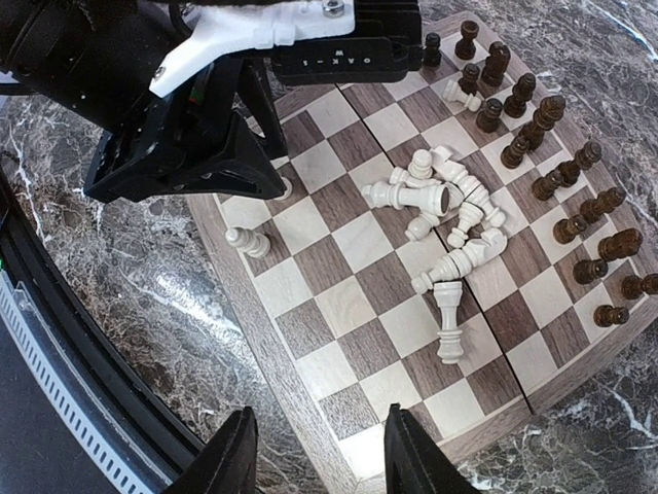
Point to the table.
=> (124, 279)
